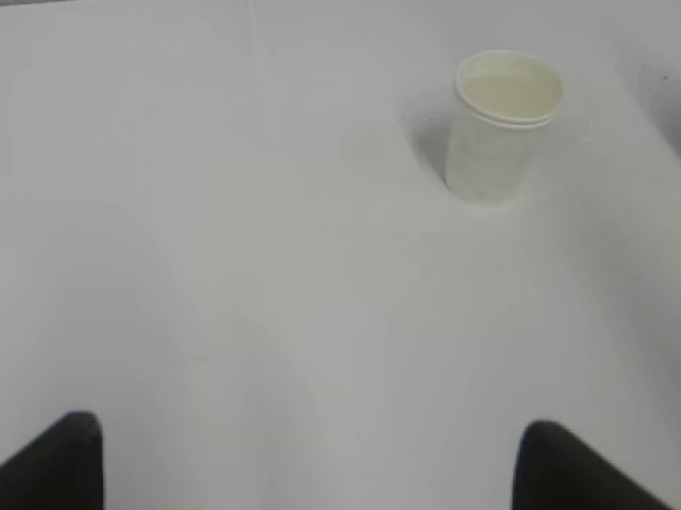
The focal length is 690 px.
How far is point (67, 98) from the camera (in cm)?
57.0
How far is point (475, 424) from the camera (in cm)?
37.9
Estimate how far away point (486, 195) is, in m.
0.491
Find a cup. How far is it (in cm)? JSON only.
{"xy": [507, 91], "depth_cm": 45.2}
